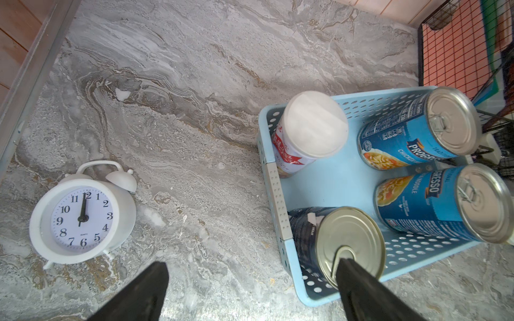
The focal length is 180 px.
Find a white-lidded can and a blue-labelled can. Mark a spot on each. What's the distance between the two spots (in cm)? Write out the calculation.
White-lidded can: pixel (309, 136), depth ≈ 17.0 cm
Blue-labelled can: pixel (456, 202), depth ≈ 19.6 cm
Difference in the image plane ≈ 18.0 cm
Depth difference = 19.6 - 17.0 = 2.6 cm
Distance = √(difference in the image plane² + depth difference²) = √(18.0² + 2.6²) = 18.2 cm
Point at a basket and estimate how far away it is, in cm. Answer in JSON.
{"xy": [338, 181], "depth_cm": 29.8}
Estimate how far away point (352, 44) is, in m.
0.368
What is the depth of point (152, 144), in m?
0.261
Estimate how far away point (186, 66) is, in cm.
29.5
